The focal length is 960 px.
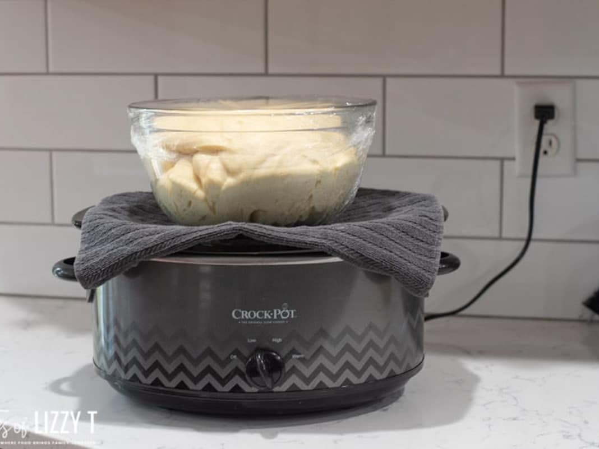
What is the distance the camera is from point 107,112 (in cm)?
128

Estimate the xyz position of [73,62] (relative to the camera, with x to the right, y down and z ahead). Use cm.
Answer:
(-30, -22, 129)

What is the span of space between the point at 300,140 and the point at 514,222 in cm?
43

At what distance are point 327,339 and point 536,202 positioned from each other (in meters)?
0.47

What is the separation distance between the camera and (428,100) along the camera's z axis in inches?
47.2

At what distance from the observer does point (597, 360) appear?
107cm

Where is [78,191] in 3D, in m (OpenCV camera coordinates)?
(-0.30, -0.05, 1.31)

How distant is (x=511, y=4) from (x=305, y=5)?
9.9 inches

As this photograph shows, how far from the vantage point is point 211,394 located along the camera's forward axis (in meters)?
0.85

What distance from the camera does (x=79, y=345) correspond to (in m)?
1.13

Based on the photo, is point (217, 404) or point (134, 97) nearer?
point (217, 404)

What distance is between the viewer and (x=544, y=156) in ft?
3.89

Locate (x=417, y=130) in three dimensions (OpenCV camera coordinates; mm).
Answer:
(148, -118, 1208)

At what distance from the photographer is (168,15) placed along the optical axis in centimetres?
125

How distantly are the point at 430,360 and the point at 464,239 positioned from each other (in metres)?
0.21

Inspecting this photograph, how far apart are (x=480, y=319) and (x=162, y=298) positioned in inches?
21.0

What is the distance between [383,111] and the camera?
1.21 metres

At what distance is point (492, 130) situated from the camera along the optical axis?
1.20 meters

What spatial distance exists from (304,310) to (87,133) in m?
0.58

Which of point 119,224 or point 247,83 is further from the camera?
point 247,83

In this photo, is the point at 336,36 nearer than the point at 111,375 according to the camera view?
No
